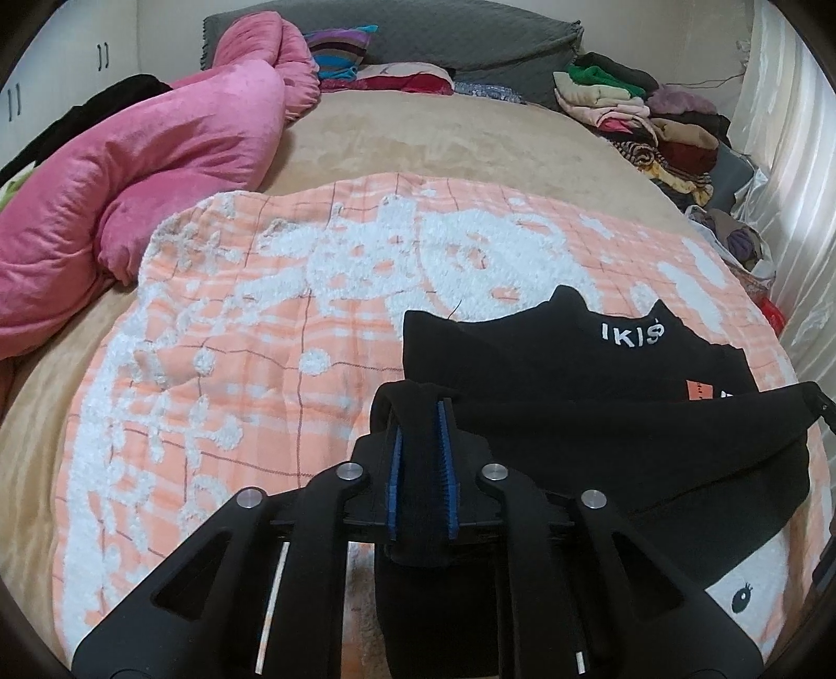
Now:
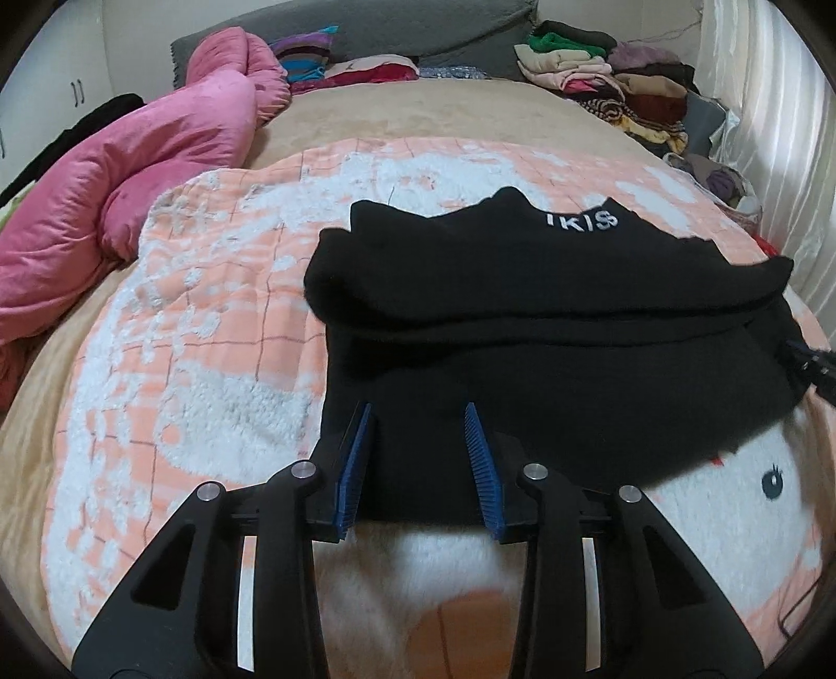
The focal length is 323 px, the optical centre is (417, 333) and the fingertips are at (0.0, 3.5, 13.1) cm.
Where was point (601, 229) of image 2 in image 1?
[649, 343]
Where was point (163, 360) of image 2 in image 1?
[176, 465]
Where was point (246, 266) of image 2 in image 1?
[268, 356]
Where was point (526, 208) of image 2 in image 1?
[583, 316]
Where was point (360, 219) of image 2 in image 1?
[414, 333]
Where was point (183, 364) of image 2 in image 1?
[202, 480]
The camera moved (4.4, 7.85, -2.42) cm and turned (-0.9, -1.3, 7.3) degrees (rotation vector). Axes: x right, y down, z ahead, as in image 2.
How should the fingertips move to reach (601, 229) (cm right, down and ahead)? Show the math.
Match in image 1: (649, 343)
Lens distortion: too large to triangulate
Estimated depth ≈ 26.0 cm
Right of the camera ≈ 17.5 cm
Down from the camera ≈ -9.9 cm
Offset = (right, down, depth) - fingertips = (17.5, -9.9, 26.0) - (0.0, 3.5, 13.1) = (17.5, -13.4, 12.9) cm
Between the fingers? no
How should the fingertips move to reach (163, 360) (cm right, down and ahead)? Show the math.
Match in image 1: (176, 465)
Lens distortion: too large to triangulate
Estimated depth ≈ 17.4 cm
Right of the camera ≈ -17.9 cm
Down from the camera ≈ 1.9 cm
Offset = (right, down, depth) - fingertips = (-17.9, 1.9, 17.4) - (0.0, 3.5, 13.1) = (-17.9, -1.6, 4.3) cm
Between the fingers? no
